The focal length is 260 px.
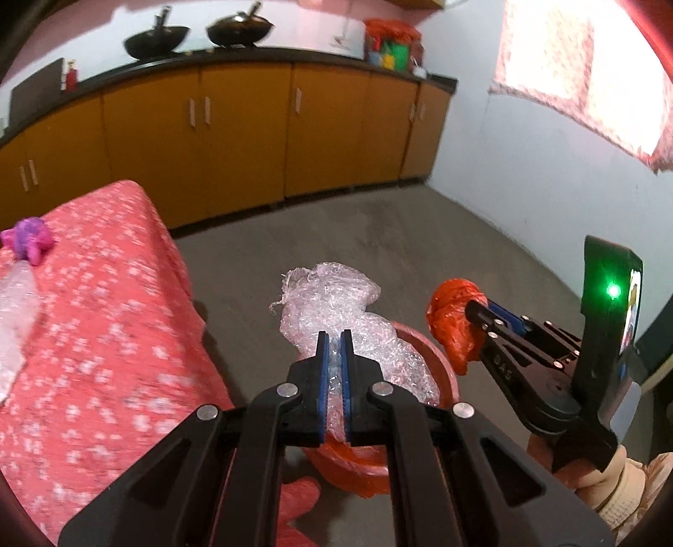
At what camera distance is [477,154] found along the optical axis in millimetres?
1409

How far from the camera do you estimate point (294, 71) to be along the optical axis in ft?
2.684

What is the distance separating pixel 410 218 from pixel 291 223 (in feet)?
2.148

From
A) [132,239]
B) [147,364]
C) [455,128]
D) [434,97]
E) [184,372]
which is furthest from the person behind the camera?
[455,128]

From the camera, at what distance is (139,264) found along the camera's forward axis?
0.199 metres

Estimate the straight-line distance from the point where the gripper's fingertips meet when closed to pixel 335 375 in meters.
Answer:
0.024

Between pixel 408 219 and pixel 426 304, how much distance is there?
622mm

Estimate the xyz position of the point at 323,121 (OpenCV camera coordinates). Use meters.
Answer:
(-0.061, -0.706, 1.060)

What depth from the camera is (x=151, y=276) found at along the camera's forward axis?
203mm

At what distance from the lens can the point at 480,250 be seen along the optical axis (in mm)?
1244

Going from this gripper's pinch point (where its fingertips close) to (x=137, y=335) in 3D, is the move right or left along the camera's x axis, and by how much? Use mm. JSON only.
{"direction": "left", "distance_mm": 143}

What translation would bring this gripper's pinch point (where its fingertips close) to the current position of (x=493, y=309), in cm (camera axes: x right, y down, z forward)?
(14.1, -0.3, 6.9)

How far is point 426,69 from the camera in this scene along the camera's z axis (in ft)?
4.595

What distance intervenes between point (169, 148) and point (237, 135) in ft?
0.928

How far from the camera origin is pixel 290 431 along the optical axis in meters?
0.064

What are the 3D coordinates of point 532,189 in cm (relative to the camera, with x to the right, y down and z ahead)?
(119.2, -51.0, 118.2)

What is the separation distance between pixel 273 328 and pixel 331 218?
692 millimetres

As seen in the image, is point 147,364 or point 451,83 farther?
point 451,83

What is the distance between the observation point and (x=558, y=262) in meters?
1.168

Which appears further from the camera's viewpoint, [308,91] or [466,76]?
[466,76]

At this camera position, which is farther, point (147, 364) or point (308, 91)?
point (308, 91)

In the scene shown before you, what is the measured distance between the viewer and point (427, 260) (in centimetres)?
111.0

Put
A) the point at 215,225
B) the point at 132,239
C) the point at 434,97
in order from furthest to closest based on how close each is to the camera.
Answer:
1. the point at 434,97
2. the point at 215,225
3. the point at 132,239

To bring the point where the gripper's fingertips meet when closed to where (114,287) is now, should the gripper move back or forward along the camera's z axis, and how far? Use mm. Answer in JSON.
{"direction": "forward", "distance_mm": 37}

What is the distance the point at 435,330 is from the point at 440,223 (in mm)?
1321

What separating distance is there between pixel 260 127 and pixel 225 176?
0.256m

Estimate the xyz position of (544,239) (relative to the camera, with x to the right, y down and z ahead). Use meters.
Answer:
(1.292, -0.210, 1.216)
